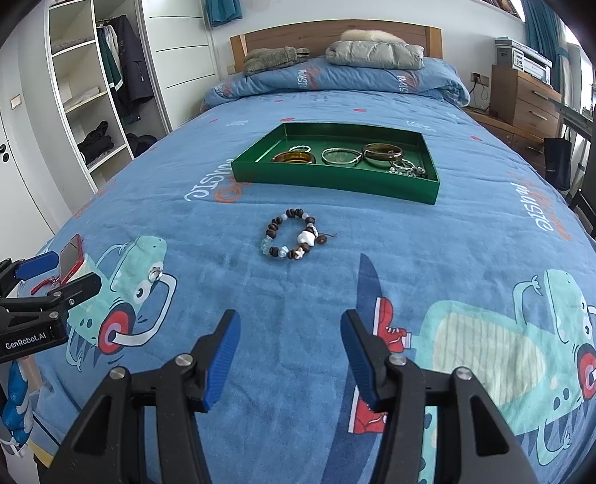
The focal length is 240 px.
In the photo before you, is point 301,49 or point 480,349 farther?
point 301,49

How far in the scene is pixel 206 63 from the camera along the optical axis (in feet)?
4.646

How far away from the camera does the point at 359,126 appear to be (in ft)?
1.421

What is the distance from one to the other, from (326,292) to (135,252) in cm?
26.9

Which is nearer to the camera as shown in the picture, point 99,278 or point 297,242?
point 99,278

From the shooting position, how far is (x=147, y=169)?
54.3cm

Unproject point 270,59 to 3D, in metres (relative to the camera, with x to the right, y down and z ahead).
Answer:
(-0.147, -1.059, 1.065)

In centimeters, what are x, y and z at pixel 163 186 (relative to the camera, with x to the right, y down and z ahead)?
(-27.1, -11.6, 41.6)

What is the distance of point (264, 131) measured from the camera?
56.5 cm

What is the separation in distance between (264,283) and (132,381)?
16.0cm

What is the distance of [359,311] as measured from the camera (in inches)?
7.16

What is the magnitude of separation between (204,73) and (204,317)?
1.997m

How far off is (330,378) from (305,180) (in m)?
0.250

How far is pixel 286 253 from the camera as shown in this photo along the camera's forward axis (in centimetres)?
22.8

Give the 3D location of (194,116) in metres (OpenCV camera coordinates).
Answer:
(-0.759, -0.942, 1.463)

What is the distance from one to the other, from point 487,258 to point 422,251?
8.4 cm

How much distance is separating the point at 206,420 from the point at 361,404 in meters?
0.116

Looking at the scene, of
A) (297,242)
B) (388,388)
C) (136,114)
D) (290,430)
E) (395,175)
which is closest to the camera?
(388,388)

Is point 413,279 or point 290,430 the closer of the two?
point 290,430

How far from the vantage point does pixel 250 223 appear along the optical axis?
0.918 ft

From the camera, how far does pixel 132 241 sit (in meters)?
0.299

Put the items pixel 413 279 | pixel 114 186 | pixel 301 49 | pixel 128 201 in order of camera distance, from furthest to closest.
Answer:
pixel 301 49 > pixel 114 186 > pixel 128 201 > pixel 413 279

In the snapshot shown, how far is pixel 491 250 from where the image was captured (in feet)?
0.669
